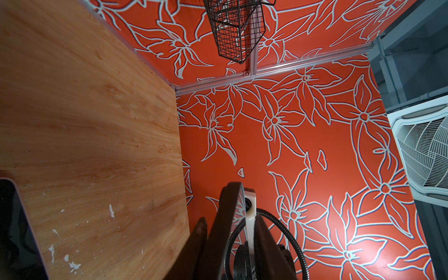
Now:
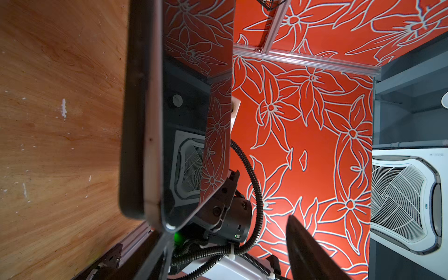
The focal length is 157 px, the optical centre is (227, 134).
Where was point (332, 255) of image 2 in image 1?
[383, 246]
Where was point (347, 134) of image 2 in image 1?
[358, 119]
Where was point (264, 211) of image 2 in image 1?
[299, 220]
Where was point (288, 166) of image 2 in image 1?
[308, 171]
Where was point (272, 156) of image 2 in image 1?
[290, 166]
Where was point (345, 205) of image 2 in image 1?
[380, 191]
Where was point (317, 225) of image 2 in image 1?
[357, 219]
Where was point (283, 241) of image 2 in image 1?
[327, 245]
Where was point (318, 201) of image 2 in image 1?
[350, 196]
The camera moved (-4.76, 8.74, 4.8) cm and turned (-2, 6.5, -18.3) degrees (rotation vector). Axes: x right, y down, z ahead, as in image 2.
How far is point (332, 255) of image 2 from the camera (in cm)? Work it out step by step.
Match in image 1: (383, 246)
Lens distortion: small, but non-square pixels can throw off triangulation
Estimated depth: about 65.9 cm
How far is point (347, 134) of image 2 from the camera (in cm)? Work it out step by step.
Match in image 1: (358, 119)
Lens distortion: small
Corrected for the turn = (358, 119) rotated by (2, -6.5, 18.3) degrees = (330, 151)
Disparity in x = 330 - 347 = -17 px
Pixels from centre = 330 - 227 = 103 px
Depth = (focal length * move right - pixels from centre * move ahead) / disparity = (157 * (-4.76) - 103 * 4.8) / (-17) = (-747.32 - 494.4) / (-17) = -1241.72 / (-17) = 73.0 cm
